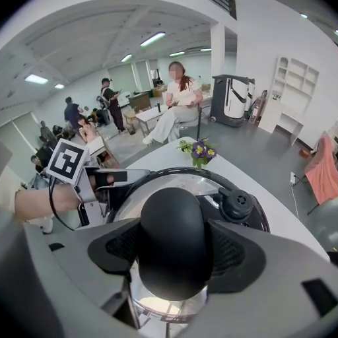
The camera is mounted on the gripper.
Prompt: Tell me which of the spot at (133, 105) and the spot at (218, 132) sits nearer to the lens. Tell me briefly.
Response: Should be the spot at (218, 132).

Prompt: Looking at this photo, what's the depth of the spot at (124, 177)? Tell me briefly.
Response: About 0.6 feet from the camera.

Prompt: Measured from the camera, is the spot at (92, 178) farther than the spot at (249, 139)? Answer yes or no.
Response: No

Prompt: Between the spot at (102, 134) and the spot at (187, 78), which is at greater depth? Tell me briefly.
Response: The spot at (102, 134) is deeper.

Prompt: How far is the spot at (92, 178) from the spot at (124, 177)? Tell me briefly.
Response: Roughly 0.2 feet.

